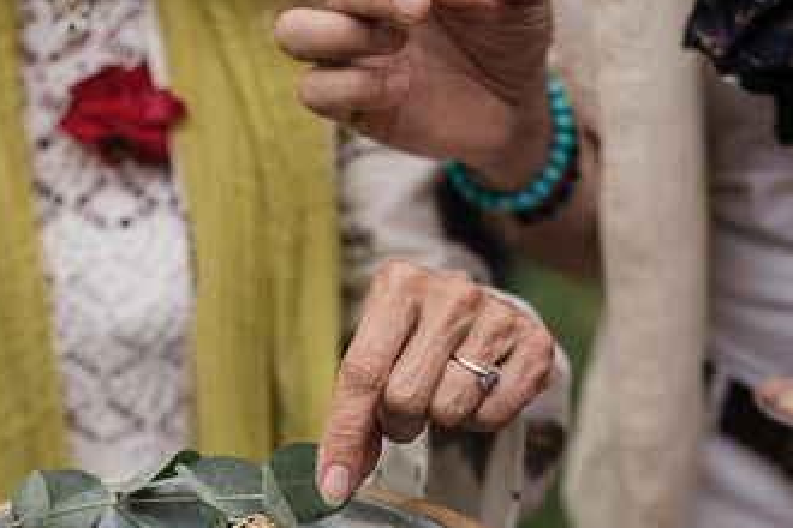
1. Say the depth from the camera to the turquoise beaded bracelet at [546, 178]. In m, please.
1.45
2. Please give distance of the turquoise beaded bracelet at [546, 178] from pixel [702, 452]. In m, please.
0.21
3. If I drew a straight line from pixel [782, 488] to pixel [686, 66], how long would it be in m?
0.27
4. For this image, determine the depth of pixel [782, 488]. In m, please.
1.49
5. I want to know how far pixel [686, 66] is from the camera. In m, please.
1.38
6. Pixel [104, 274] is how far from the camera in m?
1.40
